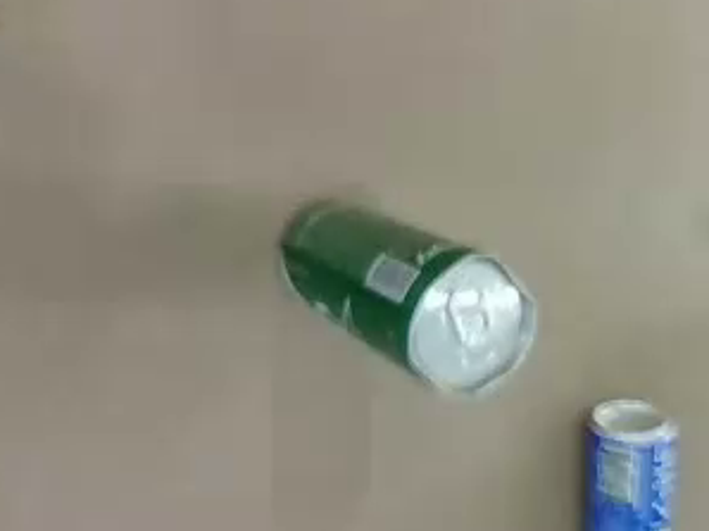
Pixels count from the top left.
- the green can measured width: 4.7 cm
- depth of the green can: 29.5 cm
